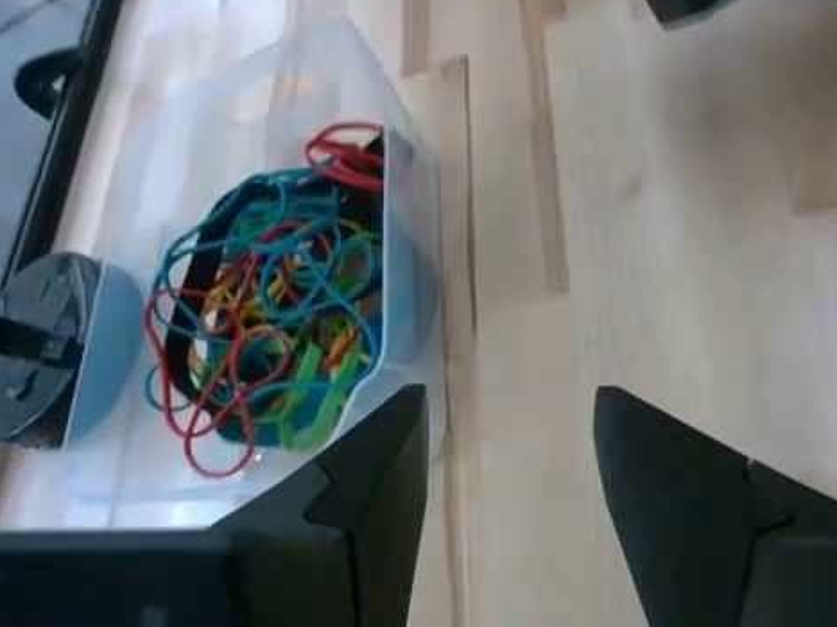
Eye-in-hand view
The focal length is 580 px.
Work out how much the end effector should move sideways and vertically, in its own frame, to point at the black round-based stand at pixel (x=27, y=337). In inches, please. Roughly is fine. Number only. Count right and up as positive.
(-11, -3)
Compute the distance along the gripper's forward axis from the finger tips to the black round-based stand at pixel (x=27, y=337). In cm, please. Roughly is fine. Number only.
24
